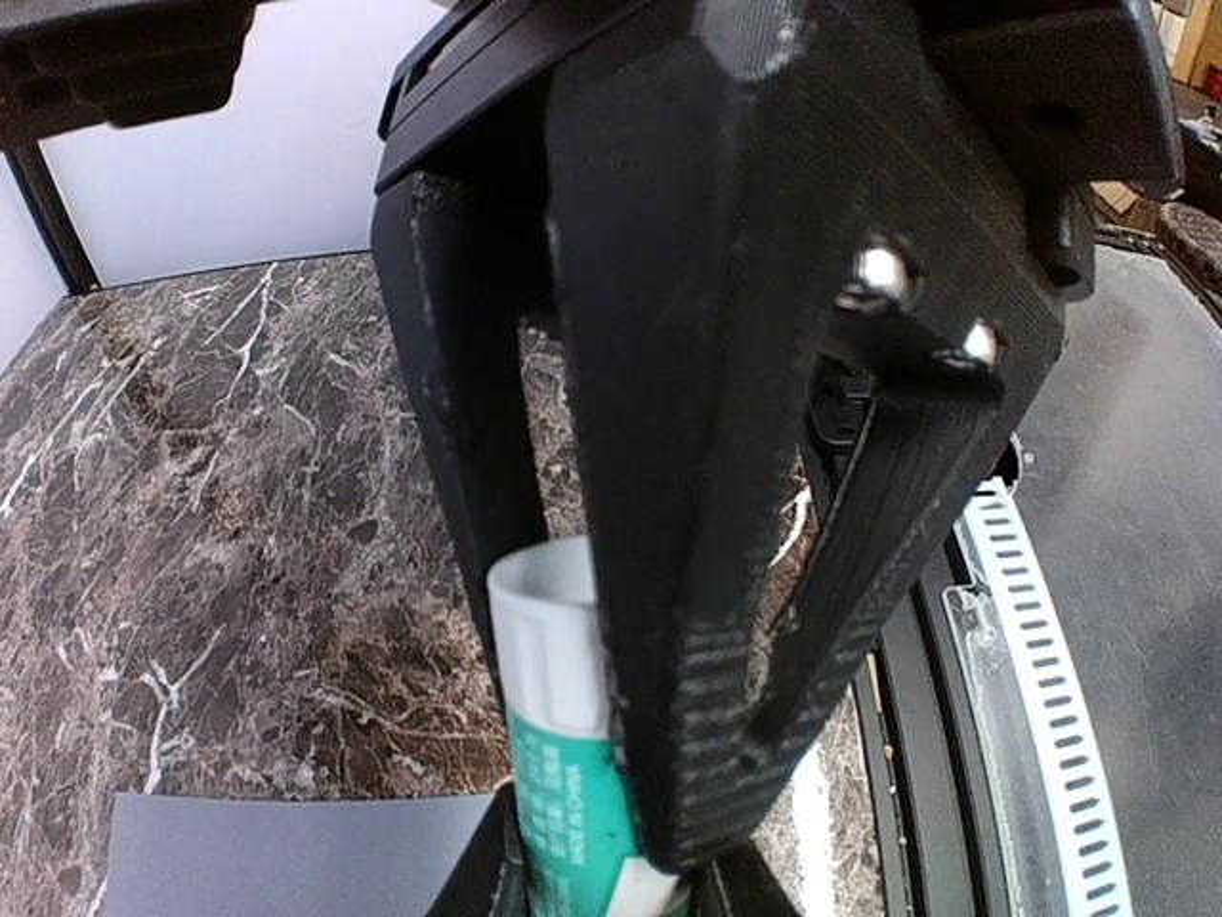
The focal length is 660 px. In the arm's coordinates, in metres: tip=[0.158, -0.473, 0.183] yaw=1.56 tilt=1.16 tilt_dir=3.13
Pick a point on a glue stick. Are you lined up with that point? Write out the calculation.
Glue stick: pixel (592, 870)
Spot straight below the gripper: (610, 809)
Offset right in the picture ≈ -0.002 m
Offset up in the picture ≈ -0.012 m
Picture right, in the arm's axes = (cos(yaw), sin(yaw)) = (cos(1.56), sin(1.56)) = (0.011, 1.000)
Picture up, in the arm's axes = (-sin(yaw), cos(yaw)) = (-1.000, 0.011)
Move = offset right × picture right + offset up × picture up = -0.002 × (0.011, 1.000) + (-0.012) × (-1.000, 0.011) = (0.012, -0.002) m
New position = tip + move = (0.158, -0.473) + (0.012, -0.002) = (0.170, -0.475) m
Distance to move = √(0.012² + (-0.002)²) = 0.012 m
Lined up (within 0.02 m)? 0.012 < 0.02, so yes
